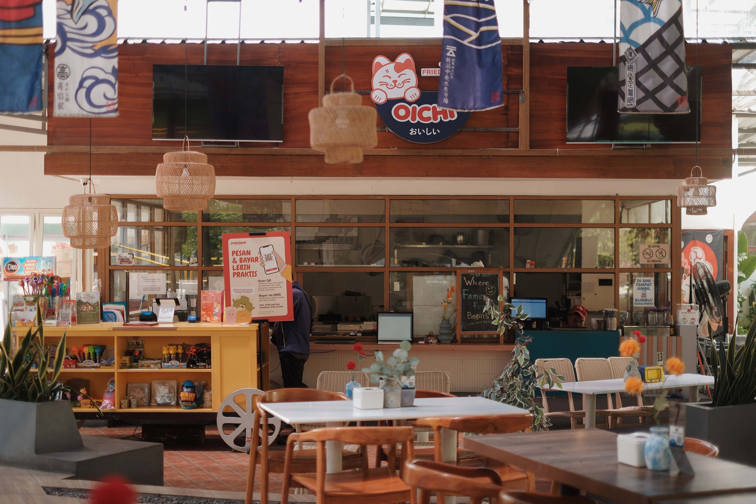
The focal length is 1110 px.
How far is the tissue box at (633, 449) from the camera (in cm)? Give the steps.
Opposite edges: (636, 432), (636, 466)
Actual size ≈ 12.7 cm
Size in the image = 466 - 432 = 34 px
Distance from the camera = focal length · actual size / size in the image = 1110 · 12.7 / 34 = 414.6 cm
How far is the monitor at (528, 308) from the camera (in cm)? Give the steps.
Opposite edges: (511, 303), (546, 303)
Actual size ≈ 34.9 cm
Size in the image = 546 - 511 = 35 px
Distance from the camera = focal length · actual size / size in the image = 1110 · 34.9 / 35 = 1106.8 cm
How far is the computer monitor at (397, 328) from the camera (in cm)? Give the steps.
Opposite edges: (376, 328), (413, 328)
Actual size ≈ 36.4 cm
Size in the image = 413 - 376 = 37 px
Distance from the camera = focal length · actual size / size in the image = 1110 · 36.4 / 37 = 1092.0 cm
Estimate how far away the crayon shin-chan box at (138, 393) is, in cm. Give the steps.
Opposite edges: (126, 394), (150, 394)
Actual size ≈ 21.1 cm
Size in the image = 150 - 126 = 24 px
Distance from the camera = focal length · actual size / size in the image = 1110 · 21.1 / 24 = 975.9 cm
